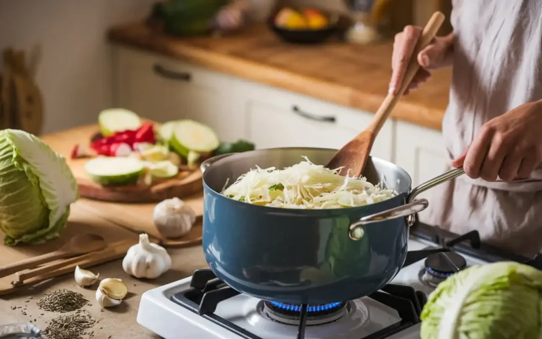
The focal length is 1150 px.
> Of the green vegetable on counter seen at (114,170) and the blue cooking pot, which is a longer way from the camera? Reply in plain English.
Probably the green vegetable on counter.
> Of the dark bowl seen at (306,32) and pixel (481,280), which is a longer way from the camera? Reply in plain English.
Probably the dark bowl seen at (306,32).
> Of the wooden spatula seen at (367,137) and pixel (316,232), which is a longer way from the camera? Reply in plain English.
Probably the wooden spatula seen at (367,137).
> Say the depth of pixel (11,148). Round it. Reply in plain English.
163 cm from the camera.
